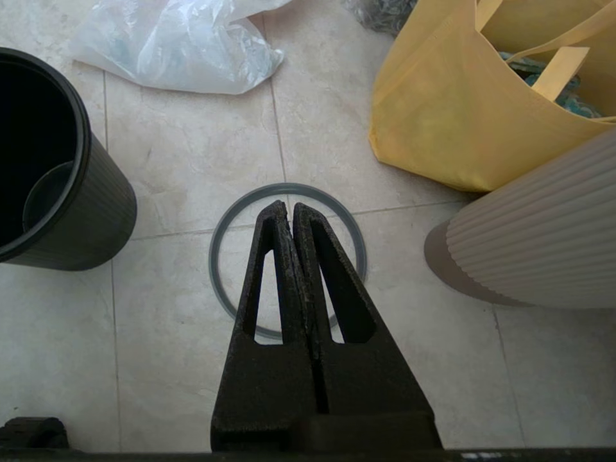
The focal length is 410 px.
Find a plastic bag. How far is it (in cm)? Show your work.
Position in the image: (184, 45)
Edge pixels: (70, 47), (270, 47)
Size in pixels = 270 − 70 = 200 px
True size ≈ 34.7 cm
Distance = focal length × true size ÷ size in pixels = 410 × 34.7 ÷ 200 = 71.1 cm
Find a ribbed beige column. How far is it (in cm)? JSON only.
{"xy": [557, 242], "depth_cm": 40.0}
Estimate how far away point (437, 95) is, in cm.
55.3
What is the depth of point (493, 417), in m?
0.621
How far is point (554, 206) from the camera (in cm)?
39.3
